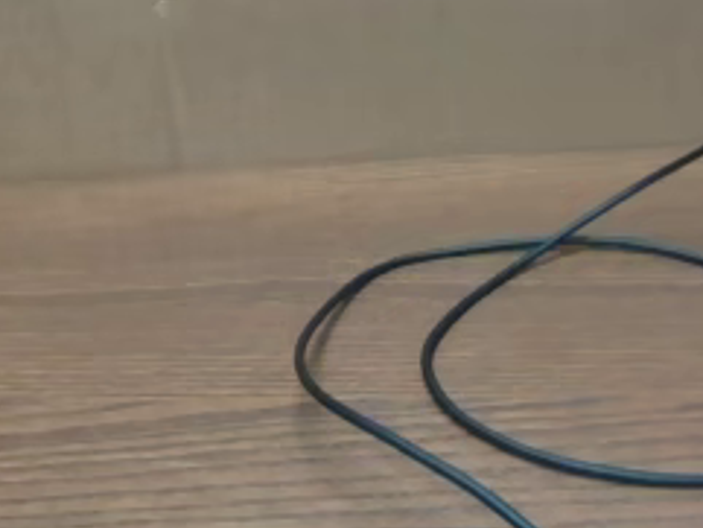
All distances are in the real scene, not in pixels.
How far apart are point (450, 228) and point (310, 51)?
0.154m

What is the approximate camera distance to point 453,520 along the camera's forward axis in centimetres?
34.4

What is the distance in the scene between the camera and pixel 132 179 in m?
0.631

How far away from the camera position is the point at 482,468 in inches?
14.48

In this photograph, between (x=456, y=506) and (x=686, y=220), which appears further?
(x=686, y=220)

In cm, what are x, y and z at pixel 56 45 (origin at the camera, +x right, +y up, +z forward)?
(-19.4, 14.4, 60.3)

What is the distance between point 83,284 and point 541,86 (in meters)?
0.306

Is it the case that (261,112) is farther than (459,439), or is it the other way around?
(261,112)

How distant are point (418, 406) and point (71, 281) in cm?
22.1

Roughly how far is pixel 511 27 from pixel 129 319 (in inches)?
11.54

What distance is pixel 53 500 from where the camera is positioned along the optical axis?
364 mm

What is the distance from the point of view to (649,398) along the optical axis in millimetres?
397

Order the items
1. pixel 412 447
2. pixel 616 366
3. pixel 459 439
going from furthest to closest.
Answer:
pixel 616 366 → pixel 459 439 → pixel 412 447

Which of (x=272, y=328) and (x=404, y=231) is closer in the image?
(x=272, y=328)

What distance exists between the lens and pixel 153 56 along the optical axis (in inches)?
23.79

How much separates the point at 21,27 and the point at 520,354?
0.388 meters

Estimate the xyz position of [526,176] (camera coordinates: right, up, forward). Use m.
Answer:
(0.106, 0.054, 0.589)

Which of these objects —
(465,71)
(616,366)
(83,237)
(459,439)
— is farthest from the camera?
(465,71)

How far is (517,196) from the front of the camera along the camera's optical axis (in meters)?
0.566

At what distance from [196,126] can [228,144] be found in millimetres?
24

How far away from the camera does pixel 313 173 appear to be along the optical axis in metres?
0.618

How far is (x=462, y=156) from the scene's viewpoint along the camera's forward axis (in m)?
0.623

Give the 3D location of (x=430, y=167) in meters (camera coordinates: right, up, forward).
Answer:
(0.049, 0.062, 0.609)
